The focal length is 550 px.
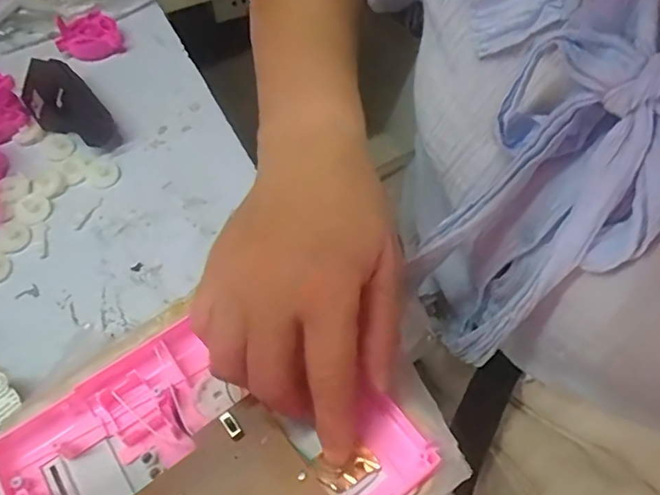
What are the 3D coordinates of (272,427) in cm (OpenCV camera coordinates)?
(-2.7, 8.4, 25.7)

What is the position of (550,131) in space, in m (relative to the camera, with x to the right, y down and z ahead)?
(0.085, -0.045, 0.212)

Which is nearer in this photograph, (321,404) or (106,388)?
(321,404)

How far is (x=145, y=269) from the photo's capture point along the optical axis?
35.6 cm

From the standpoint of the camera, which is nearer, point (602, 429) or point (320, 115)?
point (320, 115)

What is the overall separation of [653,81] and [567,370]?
6.09 inches

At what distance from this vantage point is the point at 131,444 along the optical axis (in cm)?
26.5

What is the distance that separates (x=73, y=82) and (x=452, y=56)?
1.017 feet

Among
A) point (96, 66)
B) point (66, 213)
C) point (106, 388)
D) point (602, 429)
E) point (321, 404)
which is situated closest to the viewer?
point (321, 404)

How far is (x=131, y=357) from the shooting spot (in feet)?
0.910

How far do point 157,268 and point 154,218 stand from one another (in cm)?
4.2

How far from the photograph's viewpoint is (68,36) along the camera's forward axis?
47.2 cm

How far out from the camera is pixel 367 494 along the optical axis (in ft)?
0.825

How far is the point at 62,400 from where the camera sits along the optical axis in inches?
10.40

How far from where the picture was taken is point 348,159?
10.14 inches

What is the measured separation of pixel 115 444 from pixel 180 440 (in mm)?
31

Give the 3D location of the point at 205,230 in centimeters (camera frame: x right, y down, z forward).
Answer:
(-8.5, -1.2, 37.3)

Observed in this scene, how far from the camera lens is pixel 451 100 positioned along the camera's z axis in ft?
0.904

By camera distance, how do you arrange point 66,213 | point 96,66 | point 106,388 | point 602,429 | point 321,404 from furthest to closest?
1. point 96,66
2. point 66,213
3. point 602,429
4. point 106,388
5. point 321,404

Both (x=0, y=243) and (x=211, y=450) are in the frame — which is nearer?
(x=211, y=450)

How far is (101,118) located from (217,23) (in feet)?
1.885

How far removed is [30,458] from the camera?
0.256m

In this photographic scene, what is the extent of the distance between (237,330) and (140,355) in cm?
7.2
